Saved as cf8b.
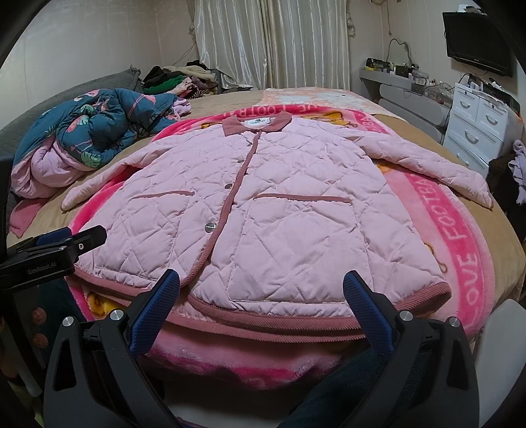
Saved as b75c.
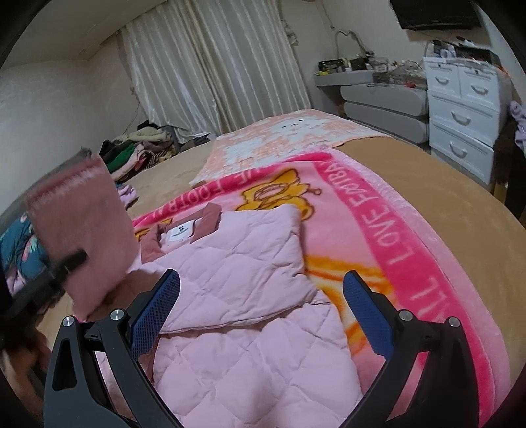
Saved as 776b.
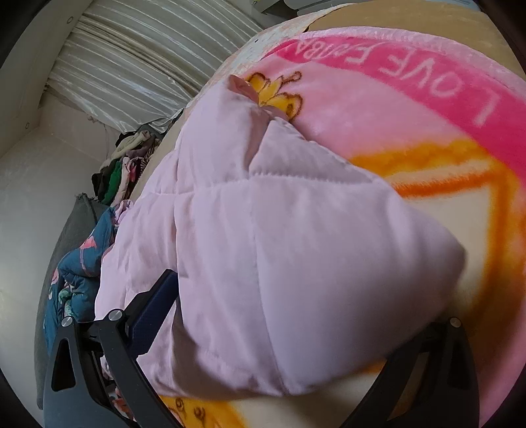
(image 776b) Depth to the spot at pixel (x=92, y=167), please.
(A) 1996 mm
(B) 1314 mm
(A)
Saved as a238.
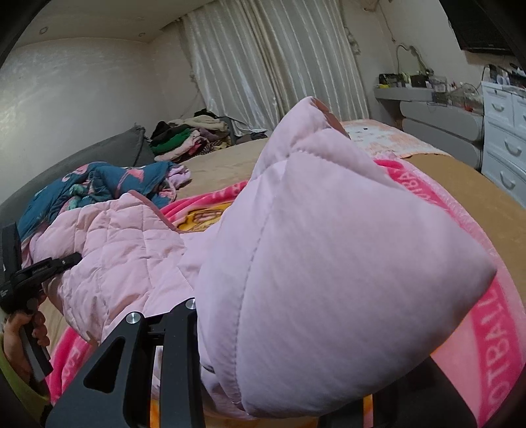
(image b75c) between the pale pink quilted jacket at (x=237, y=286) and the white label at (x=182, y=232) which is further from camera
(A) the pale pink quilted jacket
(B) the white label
(B)
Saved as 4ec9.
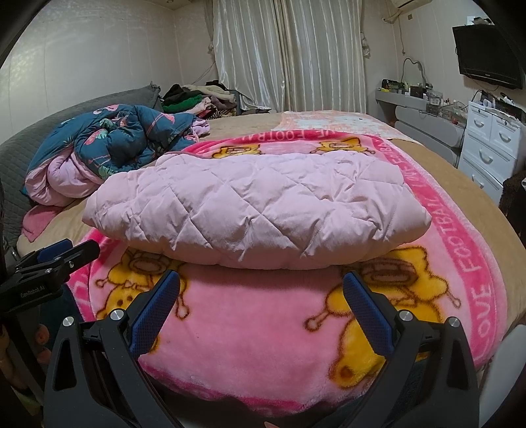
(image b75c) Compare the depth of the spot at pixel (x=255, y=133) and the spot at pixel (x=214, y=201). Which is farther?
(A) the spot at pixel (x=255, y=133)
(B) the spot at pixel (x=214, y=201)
(A)
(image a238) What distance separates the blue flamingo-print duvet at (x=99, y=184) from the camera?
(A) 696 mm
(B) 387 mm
(A)
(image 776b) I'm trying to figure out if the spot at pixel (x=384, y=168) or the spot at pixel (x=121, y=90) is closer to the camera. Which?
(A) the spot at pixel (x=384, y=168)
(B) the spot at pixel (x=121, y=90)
(A)
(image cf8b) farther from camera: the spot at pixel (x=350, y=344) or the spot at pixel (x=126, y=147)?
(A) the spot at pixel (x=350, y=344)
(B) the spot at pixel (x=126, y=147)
(B)
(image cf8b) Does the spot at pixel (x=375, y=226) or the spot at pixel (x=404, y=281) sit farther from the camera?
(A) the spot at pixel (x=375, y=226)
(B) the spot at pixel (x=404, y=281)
(A)
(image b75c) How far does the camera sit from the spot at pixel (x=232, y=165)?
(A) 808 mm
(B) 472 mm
(A)
